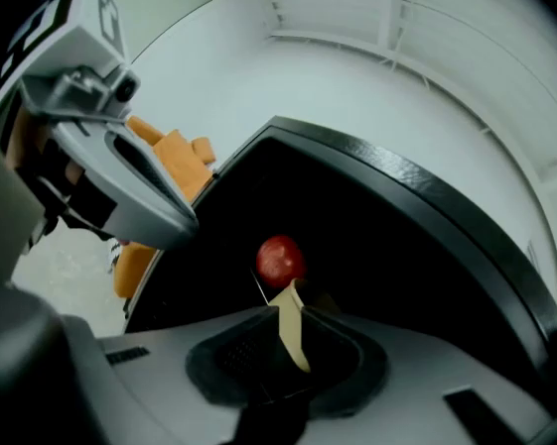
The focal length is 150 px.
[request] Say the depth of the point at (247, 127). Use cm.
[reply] 121.2 cm
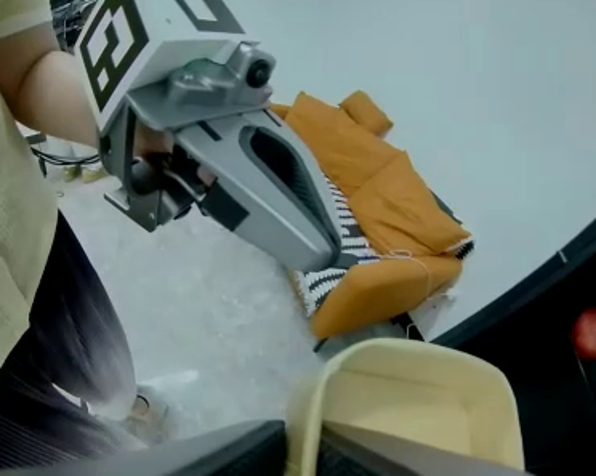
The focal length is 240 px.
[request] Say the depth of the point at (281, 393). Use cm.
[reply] 81.0 cm
